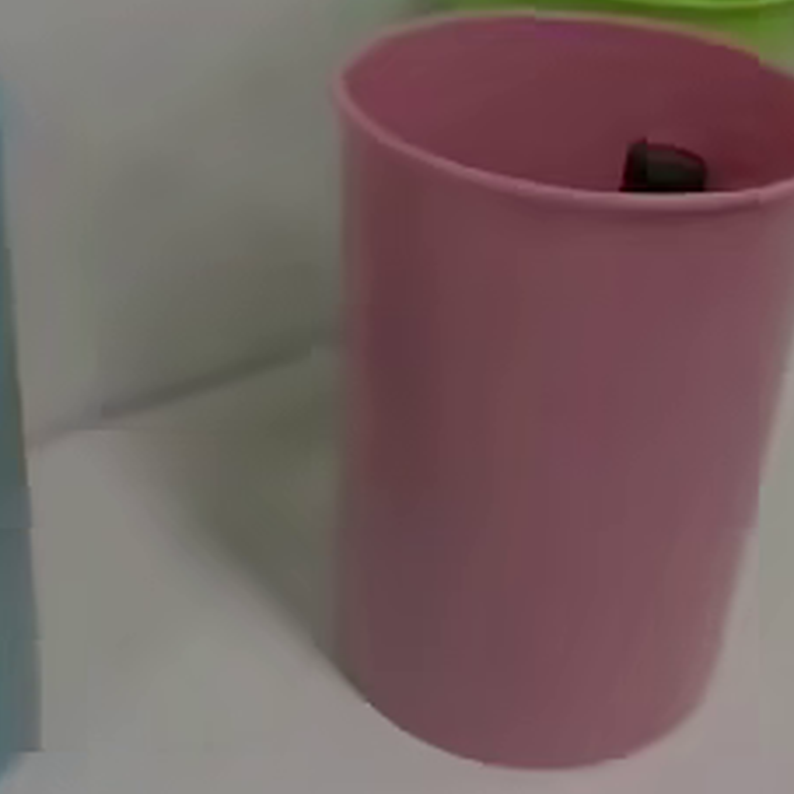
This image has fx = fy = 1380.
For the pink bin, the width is 13.8 cm.
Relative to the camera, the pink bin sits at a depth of 40.7 cm.
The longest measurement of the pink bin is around 26.4 cm.
